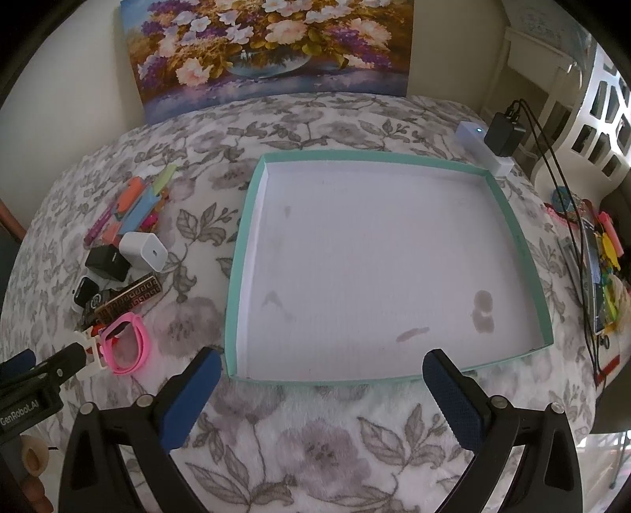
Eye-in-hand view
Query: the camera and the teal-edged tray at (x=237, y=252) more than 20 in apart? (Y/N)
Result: N.
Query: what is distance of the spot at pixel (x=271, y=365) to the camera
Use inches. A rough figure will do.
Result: 7 in.
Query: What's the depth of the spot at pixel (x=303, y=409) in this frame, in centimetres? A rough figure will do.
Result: 17 cm.
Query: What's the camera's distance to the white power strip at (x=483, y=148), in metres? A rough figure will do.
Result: 0.28 m.
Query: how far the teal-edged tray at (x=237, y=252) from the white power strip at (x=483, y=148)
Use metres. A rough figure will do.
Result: 0.39 m.
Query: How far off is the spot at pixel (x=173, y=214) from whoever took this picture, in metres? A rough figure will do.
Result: 0.25 m.
